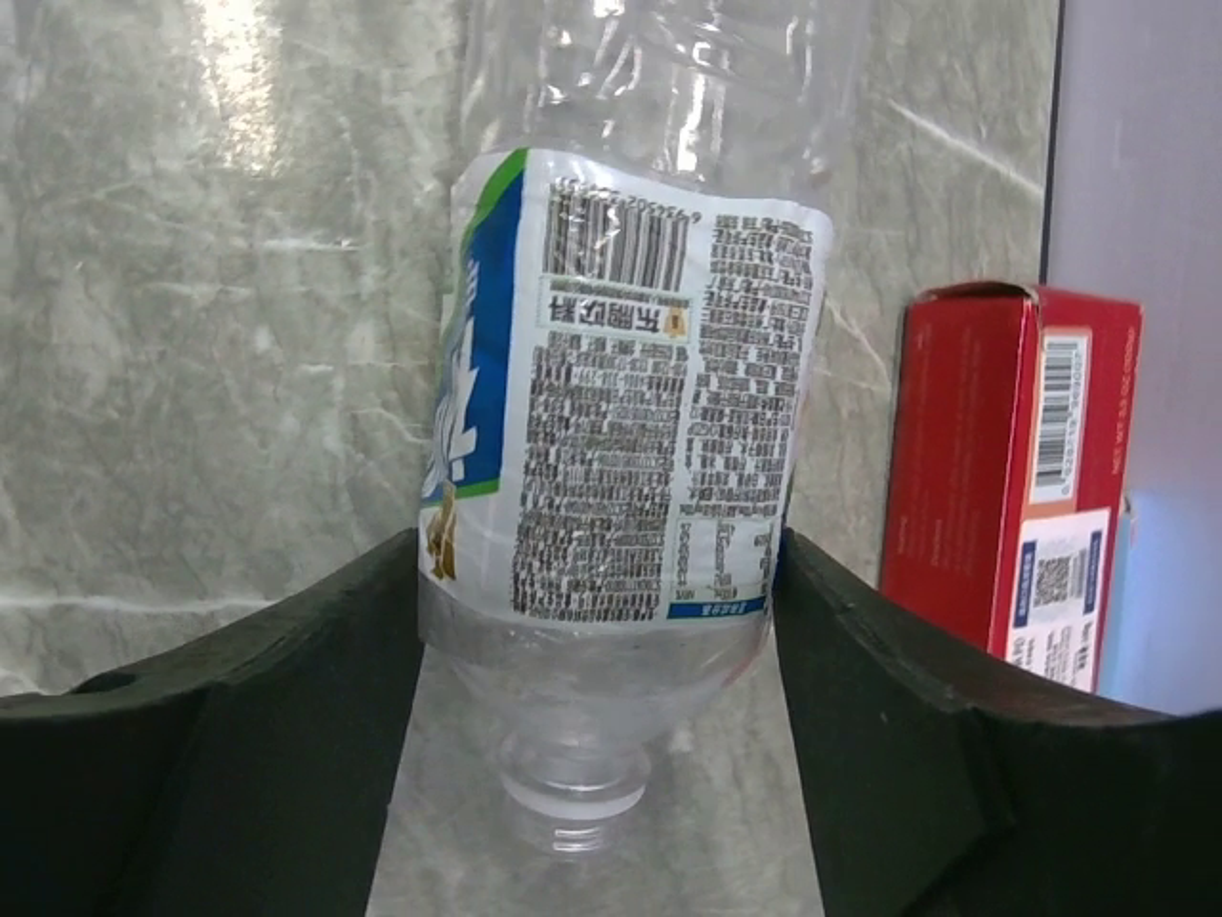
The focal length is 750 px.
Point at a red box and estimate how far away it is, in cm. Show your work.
Location: (1012, 488)
Edges: (890, 470), (1123, 494)
Size in the image = √((1123 − 890)² + (494 − 470)²) = 234 px
Real size ≈ 6.3 cm
Distance from the camera = focal length × real size ÷ size in the image = 750 × 6.3 ÷ 234 = 20.2 cm
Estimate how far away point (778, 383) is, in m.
0.120
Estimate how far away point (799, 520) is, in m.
0.214
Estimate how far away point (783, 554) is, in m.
0.130
